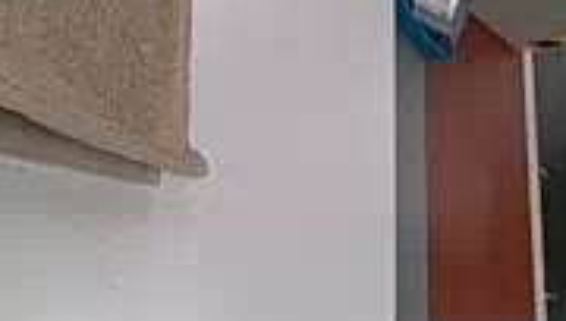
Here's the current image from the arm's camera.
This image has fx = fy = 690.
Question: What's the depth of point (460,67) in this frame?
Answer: 2.50 meters

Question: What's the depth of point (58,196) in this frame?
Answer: 0.27 meters

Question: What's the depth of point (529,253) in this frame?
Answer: 2.78 meters

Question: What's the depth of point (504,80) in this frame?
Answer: 2.82 meters

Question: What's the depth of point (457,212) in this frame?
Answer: 2.33 meters

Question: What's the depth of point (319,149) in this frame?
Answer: 0.41 meters

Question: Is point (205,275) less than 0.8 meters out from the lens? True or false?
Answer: true

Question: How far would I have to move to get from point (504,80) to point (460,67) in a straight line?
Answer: 0.41 meters

